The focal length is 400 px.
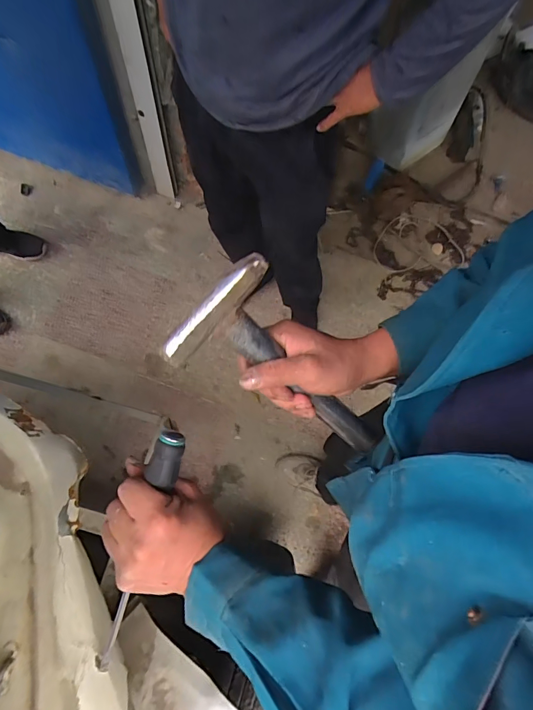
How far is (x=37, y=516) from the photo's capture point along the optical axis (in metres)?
0.52

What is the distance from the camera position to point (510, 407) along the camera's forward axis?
0.25 meters

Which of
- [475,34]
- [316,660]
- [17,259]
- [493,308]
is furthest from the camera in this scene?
[17,259]

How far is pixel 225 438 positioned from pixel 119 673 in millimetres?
971

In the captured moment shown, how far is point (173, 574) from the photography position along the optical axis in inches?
14.73

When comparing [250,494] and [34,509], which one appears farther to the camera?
[250,494]

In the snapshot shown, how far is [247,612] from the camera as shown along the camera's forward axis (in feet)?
1.10

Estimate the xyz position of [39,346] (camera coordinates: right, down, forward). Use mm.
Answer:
(-836, -31, 1484)

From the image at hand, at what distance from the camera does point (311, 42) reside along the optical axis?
641 millimetres

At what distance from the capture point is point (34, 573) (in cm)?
48.2

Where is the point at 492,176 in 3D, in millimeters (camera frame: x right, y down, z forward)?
(987, -778, 1764)

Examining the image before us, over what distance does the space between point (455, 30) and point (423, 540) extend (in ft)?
2.21

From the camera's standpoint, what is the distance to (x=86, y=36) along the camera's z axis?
1.18 m

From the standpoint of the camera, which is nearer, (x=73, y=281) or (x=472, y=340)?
(x=472, y=340)

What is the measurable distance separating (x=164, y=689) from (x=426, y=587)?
0.58 metres

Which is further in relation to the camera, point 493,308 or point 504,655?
point 493,308

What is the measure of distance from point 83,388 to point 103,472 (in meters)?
0.31

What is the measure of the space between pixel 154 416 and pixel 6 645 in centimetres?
46.5

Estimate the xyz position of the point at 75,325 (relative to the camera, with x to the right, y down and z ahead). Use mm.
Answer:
(-722, -113, 1522)

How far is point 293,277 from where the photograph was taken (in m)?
1.22

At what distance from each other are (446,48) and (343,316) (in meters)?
1.00

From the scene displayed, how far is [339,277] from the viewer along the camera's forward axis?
1597 millimetres

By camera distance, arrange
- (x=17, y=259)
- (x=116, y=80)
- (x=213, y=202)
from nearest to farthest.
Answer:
(x=213, y=202) → (x=116, y=80) → (x=17, y=259)
